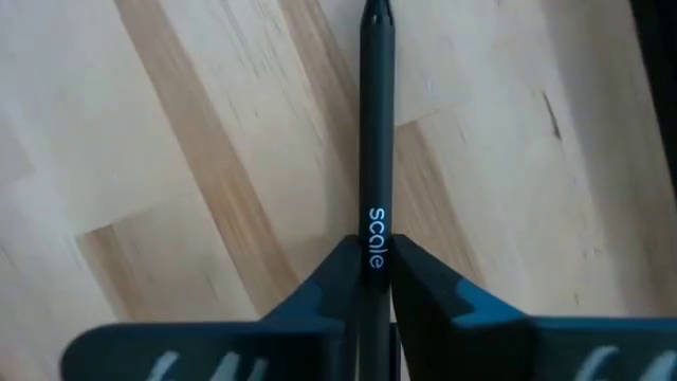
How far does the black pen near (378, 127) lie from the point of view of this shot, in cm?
9.2 centimetres.
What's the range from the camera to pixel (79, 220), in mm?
104 millimetres.
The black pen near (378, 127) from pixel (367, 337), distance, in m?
0.060 metres.
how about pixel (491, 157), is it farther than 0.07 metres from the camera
Yep.
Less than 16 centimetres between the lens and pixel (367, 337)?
Yep.
